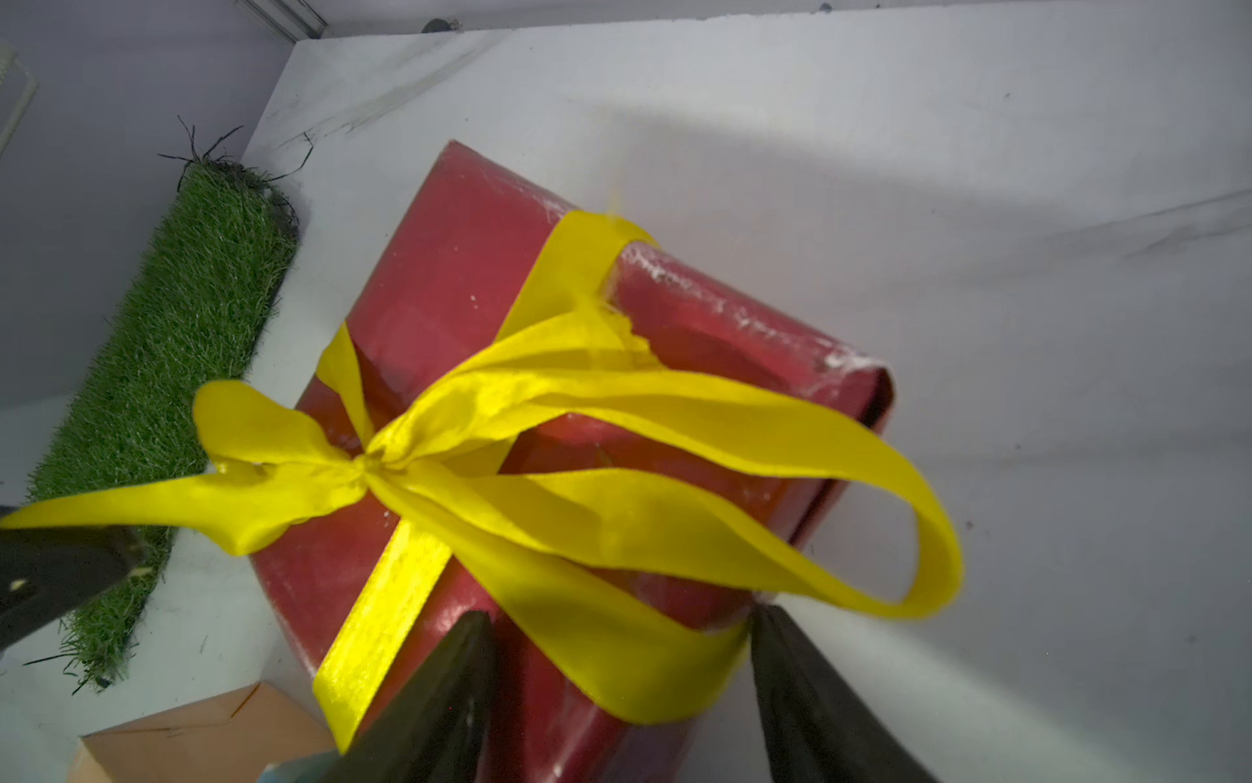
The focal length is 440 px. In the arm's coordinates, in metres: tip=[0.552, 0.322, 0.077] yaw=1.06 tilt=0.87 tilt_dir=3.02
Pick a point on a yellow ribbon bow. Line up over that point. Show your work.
Yellow ribbon bow: pixel (366, 467)
Going straight down, the gripper lands at: (620, 632)
Offset right in the image ≈ -0.051 m
Offset up in the image ≈ 0.031 m
Image right, in the arm's axes = (cos(yaw), sin(yaw)) = (cos(1.06), sin(1.06)) = (0.489, 0.872)
Image up, in the arm's axes = (-sin(yaw), cos(yaw)) = (-0.872, 0.489)
Move = offset right · image right + offset up · image up = -0.051 · (0.489, 0.872) + 0.031 · (-0.872, 0.489) = (-0.052, -0.029) m
New position = tip + move = (0.552, 0.322) + (-0.052, -0.029) = (0.500, 0.293) m
Length of the move = √((-0.052)² + (-0.029)²) = 0.060 m
Lined up before the move (within 0.02 m)? 0.060 ≥ 0.02, so no
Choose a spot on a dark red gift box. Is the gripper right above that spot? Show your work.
Dark red gift box: pixel (447, 271)
Going straight down, the gripper lands at: (620, 632)
Offset right in the image ≈ -0.042 m
Offset up in the image ≈ 0.081 m
Image right, in the arm's axes = (cos(yaw), sin(yaw)) = (cos(1.06), sin(1.06)) = (0.489, 0.872)
Image up, in the arm's axes = (-sin(yaw), cos(yaw)) = (-0.872, 0.489)
Move = offset right · image right + offset up · image up = -0.042 · (0.489, 0.872) + 0.081 · (-0.872, 0.489) = (-0.091, 0.003) m
New position = tip + move = (0.552, 0.322) + (-0.091, 0.003) = (0.461, 0.325) m
Length of the move = √((-0.091)² + 0.003²) = 0.091 m
Lined up (within 0.02 m)? 0.091 ≥ 0.02, so no
